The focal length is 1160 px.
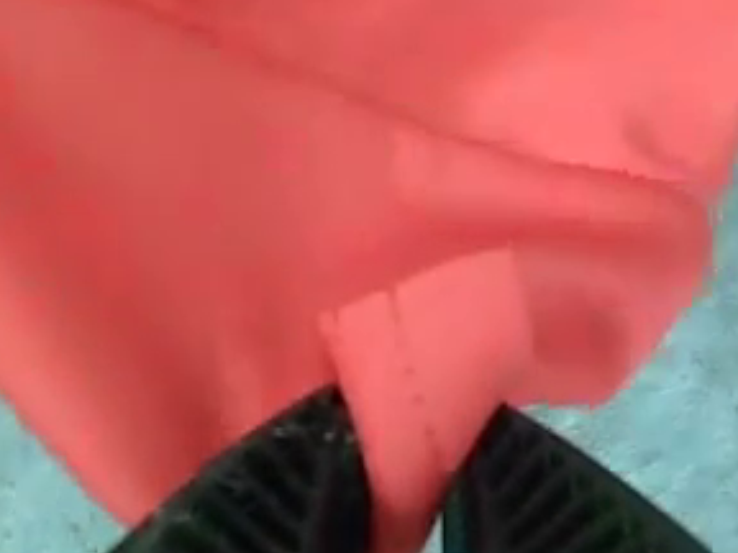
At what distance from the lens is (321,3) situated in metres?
0.201

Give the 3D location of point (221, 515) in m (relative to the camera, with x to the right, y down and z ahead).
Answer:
(-0.014, 0.022, 0.112)

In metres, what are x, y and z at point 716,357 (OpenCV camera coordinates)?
(0.076, 0.018, 0.249)

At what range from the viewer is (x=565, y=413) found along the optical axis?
10.07 inches

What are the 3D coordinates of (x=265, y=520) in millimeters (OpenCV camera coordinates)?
(-10, 23, 112)

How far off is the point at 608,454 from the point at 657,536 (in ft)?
0.512

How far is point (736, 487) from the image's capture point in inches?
10.34

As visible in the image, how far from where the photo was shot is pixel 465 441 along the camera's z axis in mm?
131

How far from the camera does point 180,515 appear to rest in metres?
0.111

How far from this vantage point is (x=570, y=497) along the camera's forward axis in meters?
0.115

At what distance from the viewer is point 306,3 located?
0.660ft

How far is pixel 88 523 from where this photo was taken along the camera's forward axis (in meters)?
0.265

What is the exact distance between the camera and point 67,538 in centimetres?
26.7
